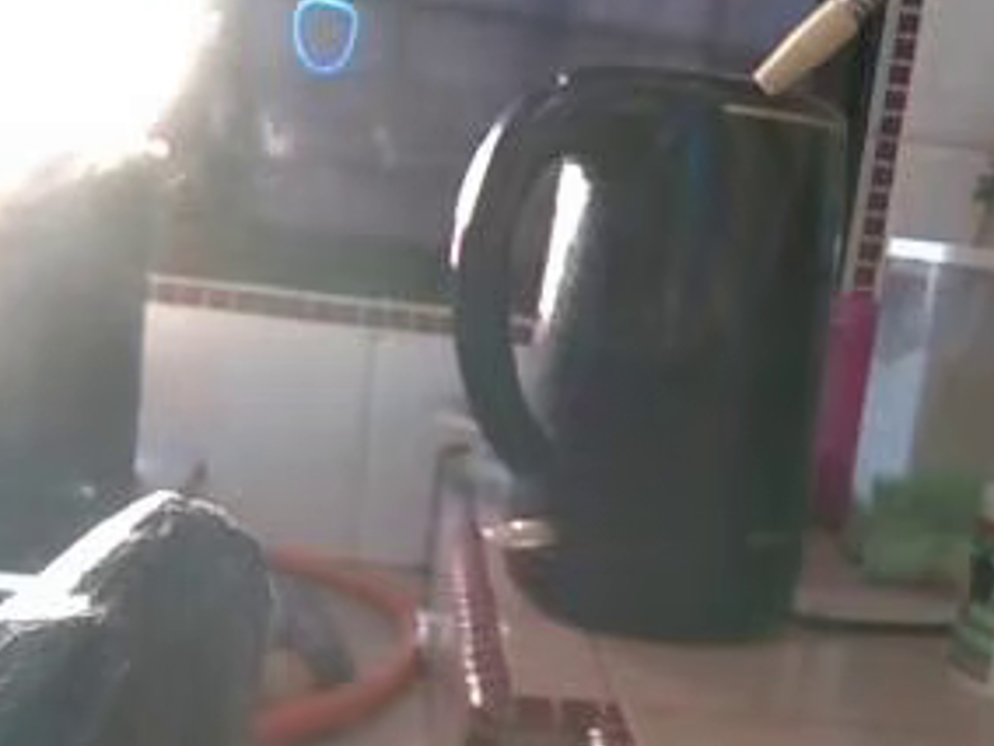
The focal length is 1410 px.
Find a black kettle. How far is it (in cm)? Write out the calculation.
Pixel: (663, 358)
Edges: (599, 633), (663, 69)
Apparent size = sqrt((663 - 599)^2 + (633 - 69)^2) = 568 px
Real size ≈ 25.5 cm
Depth = focal length * real size / apparent size = 1410 * 25.5 / 568 = 63.3 cm
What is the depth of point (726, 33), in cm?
114.8
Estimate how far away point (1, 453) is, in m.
0.733
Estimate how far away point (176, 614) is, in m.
0.082
